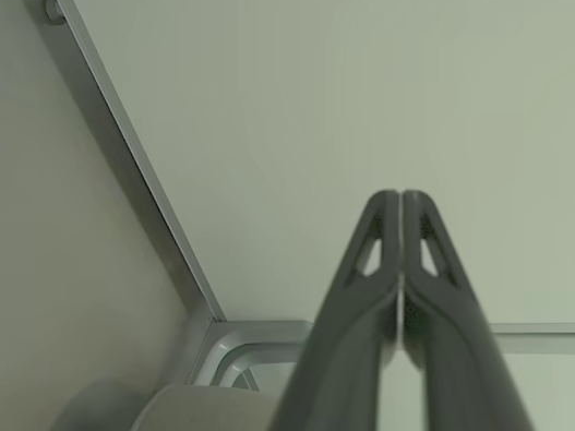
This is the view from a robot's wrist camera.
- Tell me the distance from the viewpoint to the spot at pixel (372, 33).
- Roughly 0.562 meters.
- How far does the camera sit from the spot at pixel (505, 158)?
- Roughly 0.619 meters from the viewpoint.
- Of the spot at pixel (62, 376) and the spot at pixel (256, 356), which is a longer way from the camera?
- That would be the spot at pixel (256, 356).
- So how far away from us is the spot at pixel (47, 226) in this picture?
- Roughly 0.707 meters.
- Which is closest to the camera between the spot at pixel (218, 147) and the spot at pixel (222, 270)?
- The spot at pixel (218, 147) is nearer the lens.
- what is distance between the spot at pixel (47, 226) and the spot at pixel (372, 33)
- Approximately 0.460 meters.
